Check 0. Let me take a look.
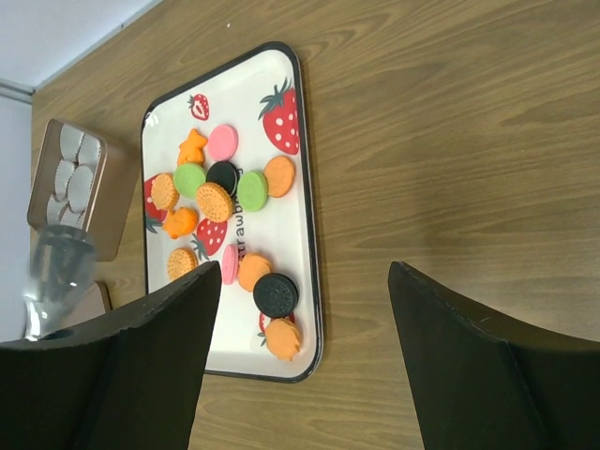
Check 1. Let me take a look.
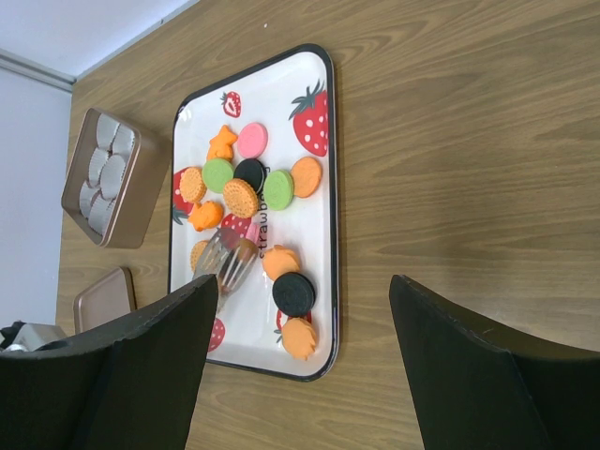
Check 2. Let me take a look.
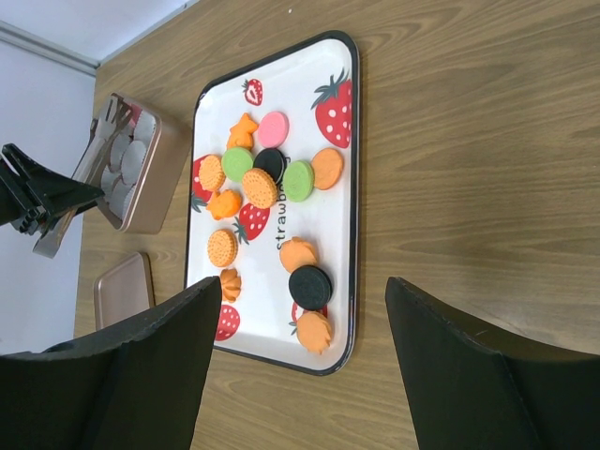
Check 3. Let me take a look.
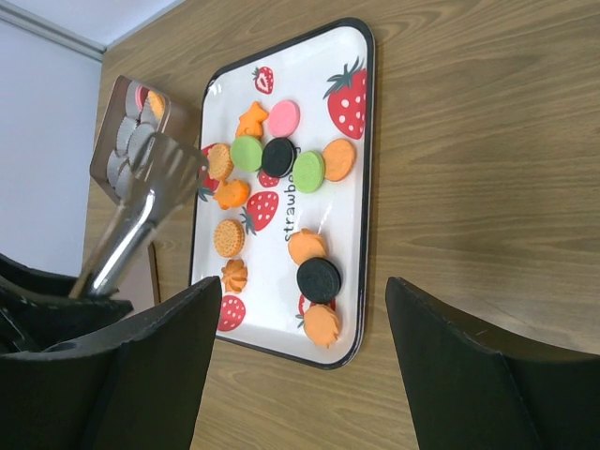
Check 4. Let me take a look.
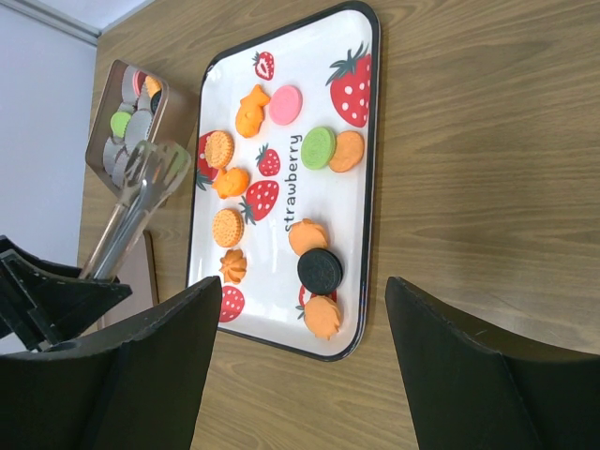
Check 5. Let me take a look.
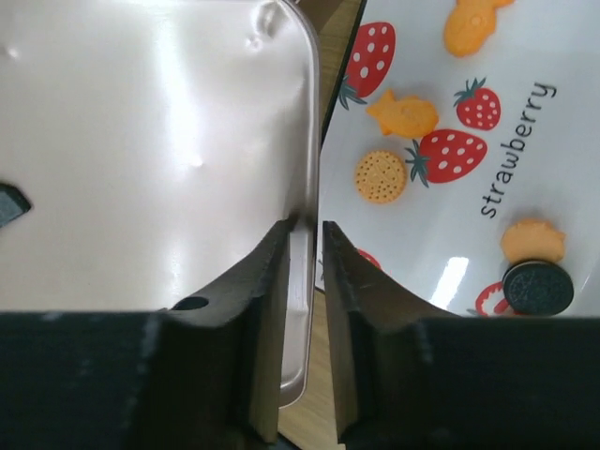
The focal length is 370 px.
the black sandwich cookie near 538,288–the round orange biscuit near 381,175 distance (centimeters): 15.0
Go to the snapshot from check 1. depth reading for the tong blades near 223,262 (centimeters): 45.5
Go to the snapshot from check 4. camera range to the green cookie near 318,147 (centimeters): 37.5
